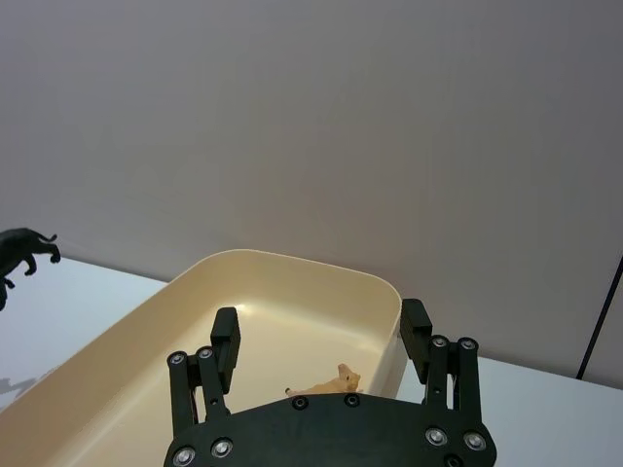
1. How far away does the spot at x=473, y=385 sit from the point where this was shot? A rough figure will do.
14 centimeters
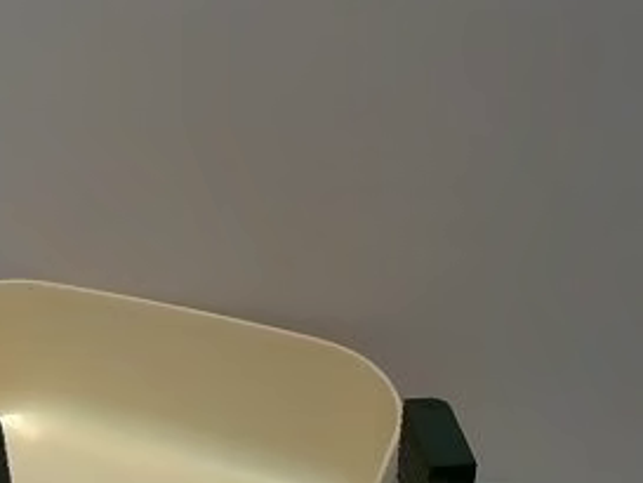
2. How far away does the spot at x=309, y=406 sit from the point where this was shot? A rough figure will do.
42 centimeters
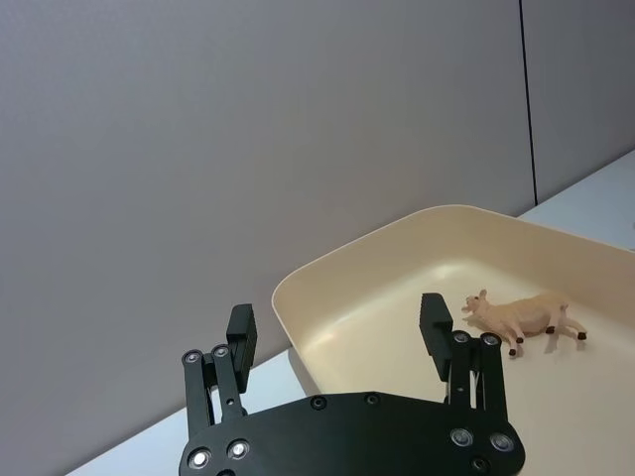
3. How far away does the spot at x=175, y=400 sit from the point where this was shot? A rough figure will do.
39 centimeters
